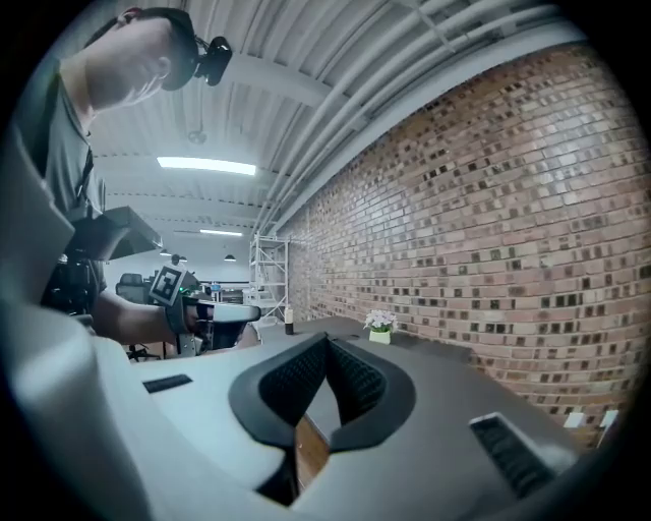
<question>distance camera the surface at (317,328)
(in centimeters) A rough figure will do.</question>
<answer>116</answer>
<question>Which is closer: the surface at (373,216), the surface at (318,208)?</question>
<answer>surface at (373,216)</answer>
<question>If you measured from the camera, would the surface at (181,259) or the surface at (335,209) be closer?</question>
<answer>surface at (335,209)</answer>
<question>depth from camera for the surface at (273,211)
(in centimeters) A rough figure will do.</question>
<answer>309</answer>
